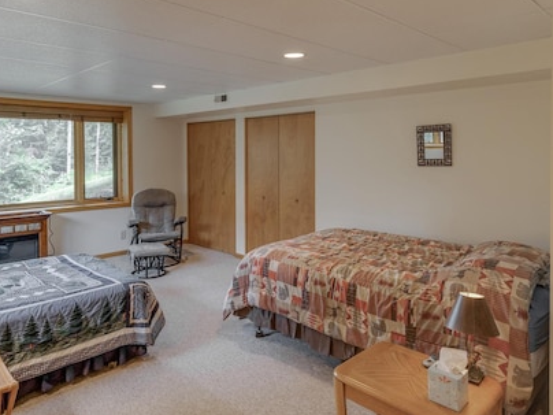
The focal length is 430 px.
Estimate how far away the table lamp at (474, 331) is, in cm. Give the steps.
Opposite edges: (460, 291), (478, 384)
True size ≈ 37.8 cm
Size in pixels = √((478 - 460)² + (384 - 291)²) = 95 px
Depth = focal length × true size / size in pixels = 430 × 37.8 / 95 = 171.1 cm
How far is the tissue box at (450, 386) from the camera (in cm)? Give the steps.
Opposite edges: (435, 361), (459, 411)
True size ≈ 22.1 cm
Size in pixels = √((459 - 435)² + (411 - 361)²) = 55 px
Depth = focal length × true size / size in pixels = 430 × 22.1 / 55 = 172.8 cm
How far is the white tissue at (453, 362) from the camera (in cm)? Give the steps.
Opposite edges: (436, 362), (467, 362)
True size ≈ 12.8 cm
Size in pixels = 467 - 436 = 31 px
Depth = focal length × true size / size in pixels = 430 × 12.8 / 31 = 177.5 cm
